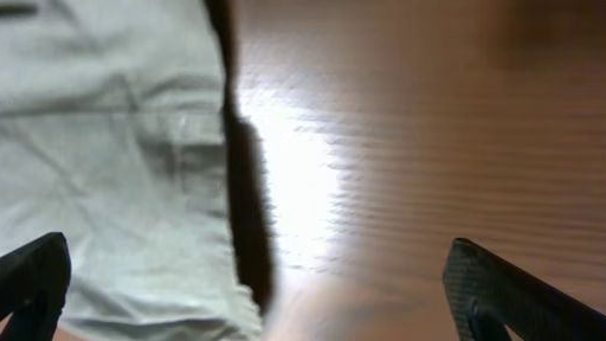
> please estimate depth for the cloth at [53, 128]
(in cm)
19.2 cm
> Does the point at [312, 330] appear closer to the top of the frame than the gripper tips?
no
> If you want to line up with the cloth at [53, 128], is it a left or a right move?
left
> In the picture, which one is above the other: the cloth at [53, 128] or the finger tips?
the cloth at [53, 128]
